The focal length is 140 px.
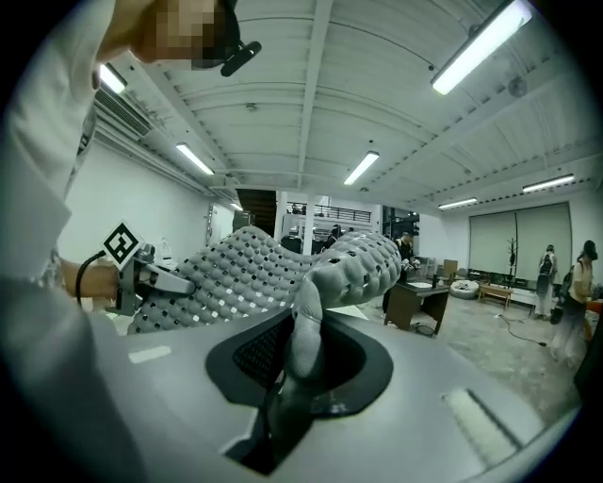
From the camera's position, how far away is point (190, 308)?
223 mm

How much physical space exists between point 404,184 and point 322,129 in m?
2.520

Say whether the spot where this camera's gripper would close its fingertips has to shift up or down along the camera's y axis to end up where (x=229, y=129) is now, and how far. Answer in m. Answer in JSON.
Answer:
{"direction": "up", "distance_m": 1.852}

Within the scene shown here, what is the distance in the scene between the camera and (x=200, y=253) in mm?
286

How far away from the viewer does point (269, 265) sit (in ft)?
1.135

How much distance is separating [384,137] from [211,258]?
8.393ft

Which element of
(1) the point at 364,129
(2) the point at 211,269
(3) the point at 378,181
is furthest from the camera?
(3) the point at 378,181

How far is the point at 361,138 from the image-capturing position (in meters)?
1.835

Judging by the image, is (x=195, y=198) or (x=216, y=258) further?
(x=195, y=198)

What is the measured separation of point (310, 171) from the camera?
3.118m

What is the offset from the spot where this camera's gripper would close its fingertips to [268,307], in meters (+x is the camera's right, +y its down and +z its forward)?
(-0.067, 0.091, 0.180)

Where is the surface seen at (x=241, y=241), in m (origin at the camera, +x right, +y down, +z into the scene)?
(-0.158, 0.001, 0.348)

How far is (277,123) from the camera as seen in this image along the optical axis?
1.720 meters

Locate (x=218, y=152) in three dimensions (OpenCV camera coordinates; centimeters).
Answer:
(-169.8, -176.0, 232.4)

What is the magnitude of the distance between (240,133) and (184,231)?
3459 mm

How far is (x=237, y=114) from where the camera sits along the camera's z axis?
1.512 metres

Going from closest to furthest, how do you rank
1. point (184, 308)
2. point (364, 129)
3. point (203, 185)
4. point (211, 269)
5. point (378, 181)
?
point (184, 308)
point (211, 269)
point (364, 129)
point (378, 181)
point (203, 185)

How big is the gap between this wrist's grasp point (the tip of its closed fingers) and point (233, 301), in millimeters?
227

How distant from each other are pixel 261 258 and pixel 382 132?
239.4cm

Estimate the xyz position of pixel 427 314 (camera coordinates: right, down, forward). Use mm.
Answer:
(1878, 1123, 1596)

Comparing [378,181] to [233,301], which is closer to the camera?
[233,301]

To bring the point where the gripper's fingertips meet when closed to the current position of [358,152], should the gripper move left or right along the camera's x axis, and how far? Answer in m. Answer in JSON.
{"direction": "right", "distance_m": 0.988}

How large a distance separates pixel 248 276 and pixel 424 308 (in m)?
2.559

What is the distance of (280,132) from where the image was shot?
192.6cm

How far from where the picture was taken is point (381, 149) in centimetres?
198.7

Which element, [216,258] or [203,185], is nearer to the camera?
[216,258]

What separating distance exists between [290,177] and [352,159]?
65.59 inches
